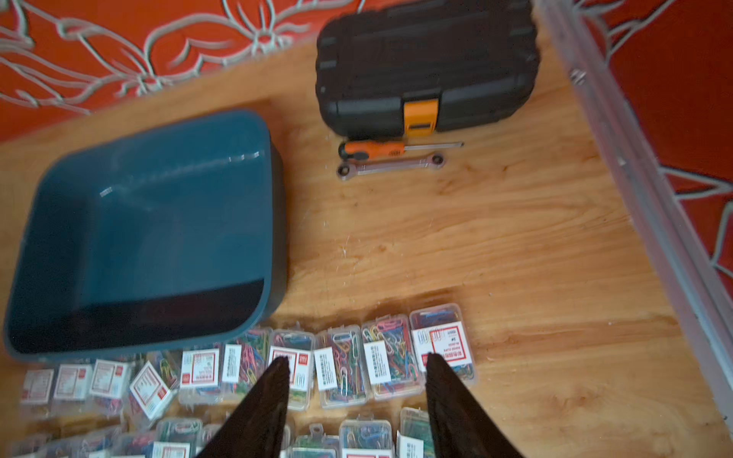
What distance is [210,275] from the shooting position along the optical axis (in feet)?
1.12

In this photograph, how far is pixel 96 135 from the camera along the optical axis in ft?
1.51

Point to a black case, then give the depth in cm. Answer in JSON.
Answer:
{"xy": [424, 66], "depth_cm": 28.1}

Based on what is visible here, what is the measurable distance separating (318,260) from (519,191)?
9.83 inches

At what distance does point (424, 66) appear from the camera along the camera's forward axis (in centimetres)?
28.2

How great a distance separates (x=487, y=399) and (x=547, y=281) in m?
0.13

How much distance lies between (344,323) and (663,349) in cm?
30.5

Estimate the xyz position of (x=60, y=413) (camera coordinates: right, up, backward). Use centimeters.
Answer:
(-37.8, -22.6, -32.4)

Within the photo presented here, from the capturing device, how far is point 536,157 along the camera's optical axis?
30.1 cm

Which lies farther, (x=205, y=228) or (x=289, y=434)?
(x=205, y=228)

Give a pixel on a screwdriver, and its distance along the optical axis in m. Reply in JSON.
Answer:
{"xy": [396, 148], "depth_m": 0.323}

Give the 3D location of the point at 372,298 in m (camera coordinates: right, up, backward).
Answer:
(0.016, -0.082, -0.299)

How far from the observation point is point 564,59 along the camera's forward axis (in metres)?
0.33

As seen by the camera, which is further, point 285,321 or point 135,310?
point 135,310

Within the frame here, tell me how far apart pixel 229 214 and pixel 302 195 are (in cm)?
10.6

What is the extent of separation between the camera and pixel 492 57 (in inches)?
10.54

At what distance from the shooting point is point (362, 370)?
0.26m

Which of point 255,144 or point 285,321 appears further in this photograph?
point 255,144

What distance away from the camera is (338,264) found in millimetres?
317
